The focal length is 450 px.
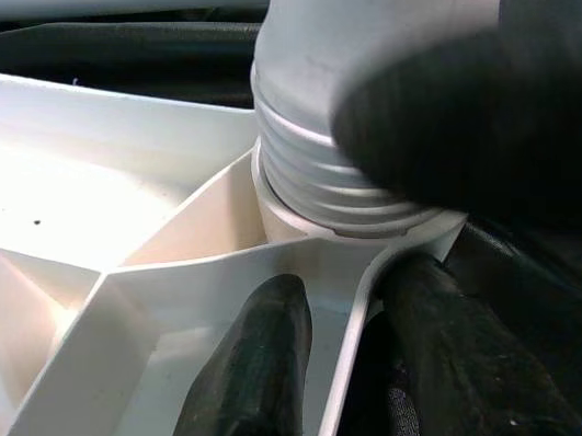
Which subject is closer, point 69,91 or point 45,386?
point 45,386

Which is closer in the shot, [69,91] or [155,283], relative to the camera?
[155,283]

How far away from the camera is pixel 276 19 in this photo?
72 mm

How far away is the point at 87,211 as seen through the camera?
171 mm

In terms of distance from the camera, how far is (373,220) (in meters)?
0.084

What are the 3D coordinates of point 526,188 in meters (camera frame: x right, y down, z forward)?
(0.042, -0.005, 0.077)

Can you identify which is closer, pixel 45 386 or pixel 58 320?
pixel 45 386

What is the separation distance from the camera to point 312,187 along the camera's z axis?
0.081m

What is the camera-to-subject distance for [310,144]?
7.5 centimetres

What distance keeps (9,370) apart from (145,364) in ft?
0.109

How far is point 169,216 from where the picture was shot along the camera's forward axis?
0.376 ft

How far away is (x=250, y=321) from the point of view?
2.90 inches

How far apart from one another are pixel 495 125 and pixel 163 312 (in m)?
0.095

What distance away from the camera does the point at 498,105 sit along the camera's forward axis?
7.1 cm

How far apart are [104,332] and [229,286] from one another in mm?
33

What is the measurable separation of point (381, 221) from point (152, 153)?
0.112m

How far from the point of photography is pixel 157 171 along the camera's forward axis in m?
0.173

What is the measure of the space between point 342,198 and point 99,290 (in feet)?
0.215

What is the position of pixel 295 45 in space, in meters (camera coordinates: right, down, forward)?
(0.001, -0.027, 0.071)

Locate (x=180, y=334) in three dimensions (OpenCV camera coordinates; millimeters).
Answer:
(-32, 34, 128)

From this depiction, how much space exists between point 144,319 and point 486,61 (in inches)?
4.05

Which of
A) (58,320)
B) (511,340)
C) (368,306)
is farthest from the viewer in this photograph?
(58,320)

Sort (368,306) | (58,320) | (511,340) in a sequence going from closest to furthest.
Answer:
(511,340), (368,306), (58,320)
